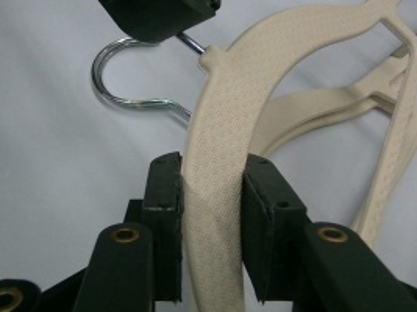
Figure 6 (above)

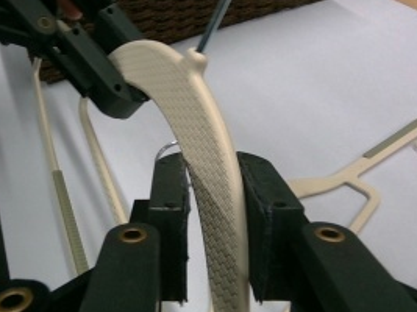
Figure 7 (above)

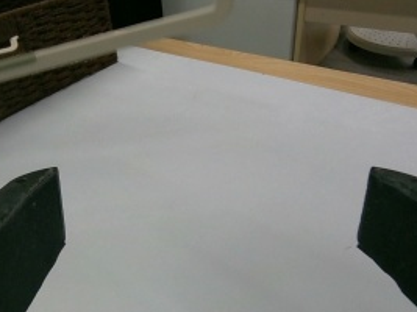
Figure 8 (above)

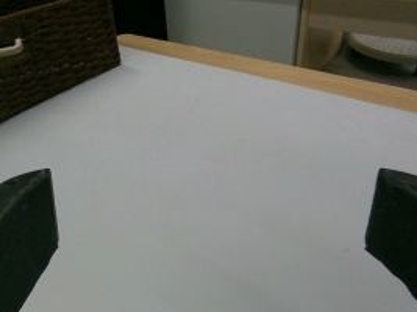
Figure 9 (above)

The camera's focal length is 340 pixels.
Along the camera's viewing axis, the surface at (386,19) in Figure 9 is 51.9 in out.
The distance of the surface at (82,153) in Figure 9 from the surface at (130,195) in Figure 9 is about 3.8 in.
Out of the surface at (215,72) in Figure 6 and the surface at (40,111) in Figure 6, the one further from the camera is the surface at (40,111) in Figure 6.
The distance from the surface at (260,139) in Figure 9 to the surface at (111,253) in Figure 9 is 7.7 in.
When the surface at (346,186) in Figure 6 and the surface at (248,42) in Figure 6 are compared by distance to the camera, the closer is the surface at (248,42) in Figure 6.
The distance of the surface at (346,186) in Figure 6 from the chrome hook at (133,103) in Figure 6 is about 4.2 in.
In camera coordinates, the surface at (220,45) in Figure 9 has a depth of 66.5 in.
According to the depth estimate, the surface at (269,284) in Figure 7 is 3.1 in from the camera.
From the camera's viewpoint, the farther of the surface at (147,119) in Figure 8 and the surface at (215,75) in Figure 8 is the surface at (215,75) in Figure 8.
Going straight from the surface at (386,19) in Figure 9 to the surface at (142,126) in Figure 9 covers 49.9 in.
